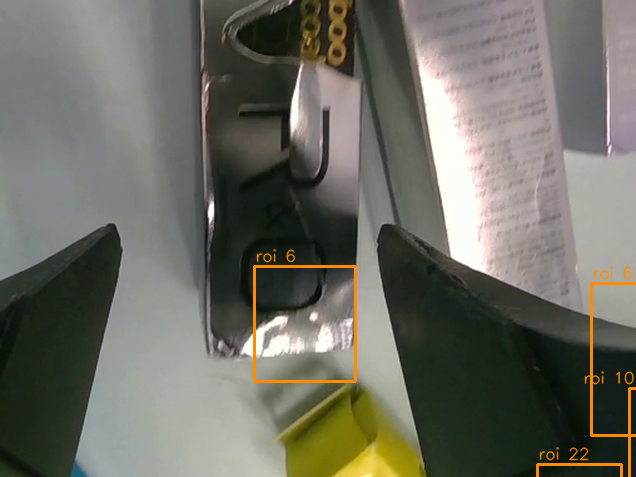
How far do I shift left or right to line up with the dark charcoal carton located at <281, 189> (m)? 0.010 m right
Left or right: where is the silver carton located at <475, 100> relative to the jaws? right
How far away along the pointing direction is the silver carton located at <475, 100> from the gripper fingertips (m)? 0.029 m
